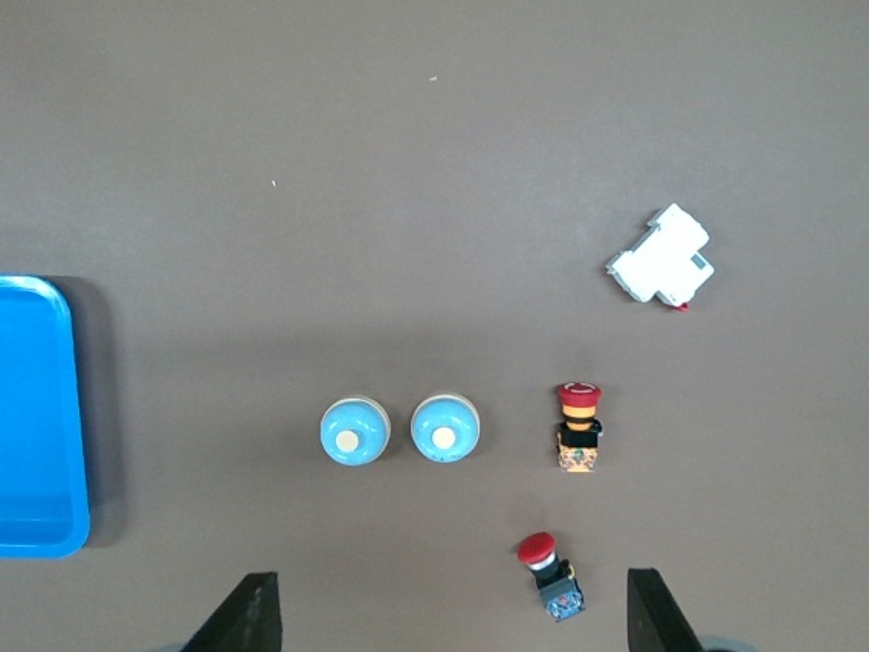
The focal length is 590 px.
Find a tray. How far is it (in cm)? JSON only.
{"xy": [41, 458], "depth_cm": 56.3}
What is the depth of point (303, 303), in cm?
53.9
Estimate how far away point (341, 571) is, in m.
0.58
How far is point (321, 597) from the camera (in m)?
0.59
